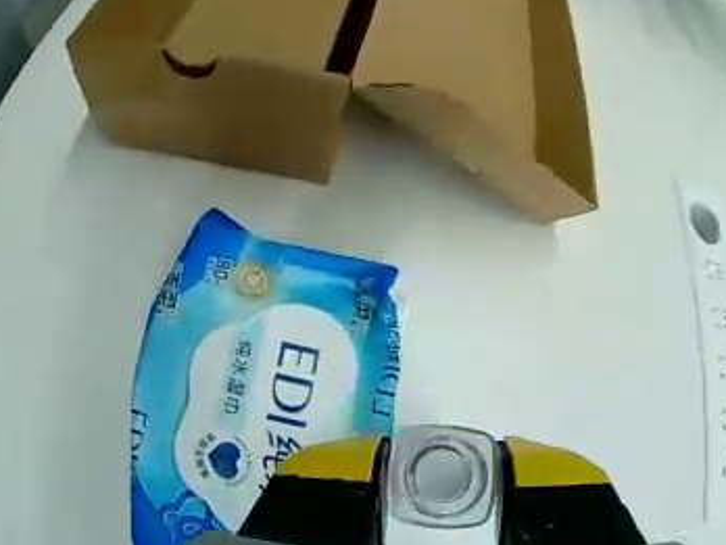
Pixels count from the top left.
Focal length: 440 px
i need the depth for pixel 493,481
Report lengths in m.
0.101 m
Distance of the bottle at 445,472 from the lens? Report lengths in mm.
104 mm
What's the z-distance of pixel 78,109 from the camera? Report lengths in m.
0.250 m
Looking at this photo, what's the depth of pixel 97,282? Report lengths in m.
0.220 m
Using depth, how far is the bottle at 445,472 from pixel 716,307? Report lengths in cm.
31.1 cm
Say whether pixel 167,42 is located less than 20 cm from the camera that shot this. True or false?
false
